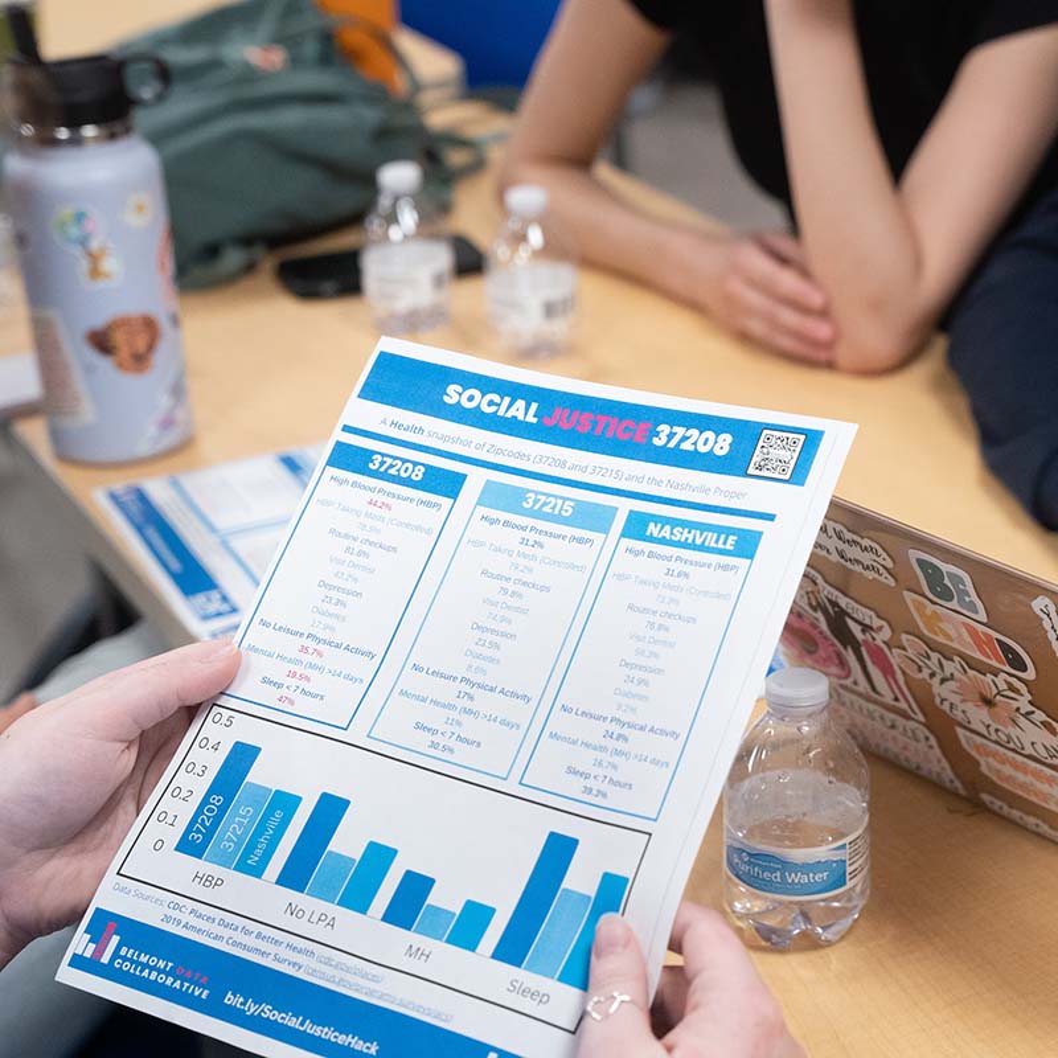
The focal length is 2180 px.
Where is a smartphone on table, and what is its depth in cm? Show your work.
Position in the image: (348, 270)
Edge pixels: (279, 281), (483, 257)
Size in pixels = √((483 - 279)² + (281 - 257)²) = 205 px
True size ≈ 15.2 cm
Distance from the camera = focal length · true size / size in pixels = 2180 · 15.2 / 205 = 161.6 cm
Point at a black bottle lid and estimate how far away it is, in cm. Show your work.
Position in the image: (83, 89)
Edge pixels: (11, 97), (168, 80)
Size in pixels = √((168 - 11)² + (97 - 80)²) = 158 px
True size ≈ 9.0 cm
Distance from the camera = focal length · true size / size in pixels = 2180 · 9.0 / 158 = 124.2 cm
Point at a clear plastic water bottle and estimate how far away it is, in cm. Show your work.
Position in the image: (798, 821)
Edge pixels: (795, 946), (798, 668)
Size in pixels = √((798 - 795)² + (946 - 668)²) = 278 px
True size ≈ 12.0 cm
Distance from the camera = focal length · true size / size in pixels = 2180 · 12.0 / 278 = 94.1 cm
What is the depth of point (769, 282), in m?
1.451
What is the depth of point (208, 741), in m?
0.907
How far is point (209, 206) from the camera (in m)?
1.599
